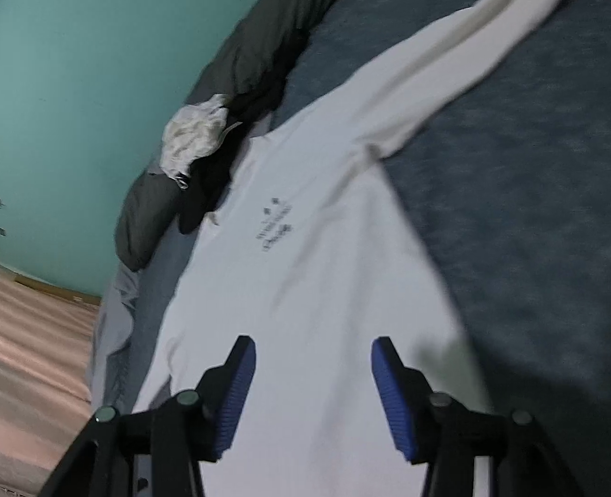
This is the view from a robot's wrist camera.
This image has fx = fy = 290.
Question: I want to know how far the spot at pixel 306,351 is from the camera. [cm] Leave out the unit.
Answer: 23.0

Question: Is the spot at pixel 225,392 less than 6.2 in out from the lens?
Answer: yes

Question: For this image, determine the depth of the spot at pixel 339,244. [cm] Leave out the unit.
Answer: 24.2

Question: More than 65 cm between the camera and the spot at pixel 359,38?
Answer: no

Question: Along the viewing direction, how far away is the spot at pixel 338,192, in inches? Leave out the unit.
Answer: 10.2

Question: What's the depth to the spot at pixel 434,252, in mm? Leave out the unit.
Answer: 173

